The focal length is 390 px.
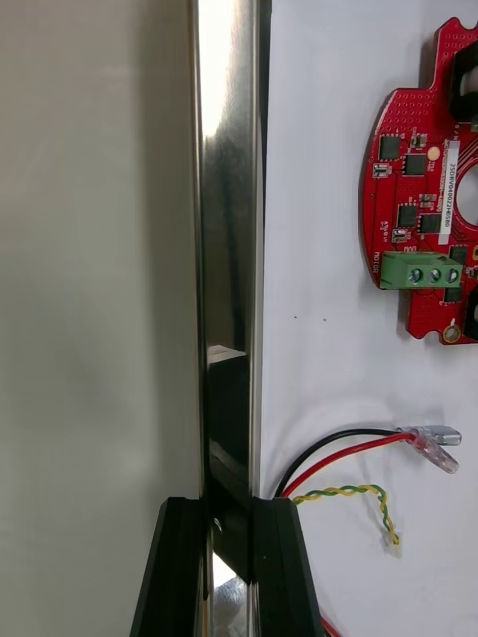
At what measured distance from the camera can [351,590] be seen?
169 mm

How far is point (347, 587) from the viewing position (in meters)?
0.168

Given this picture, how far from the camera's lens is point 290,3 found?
10.5 centimetres
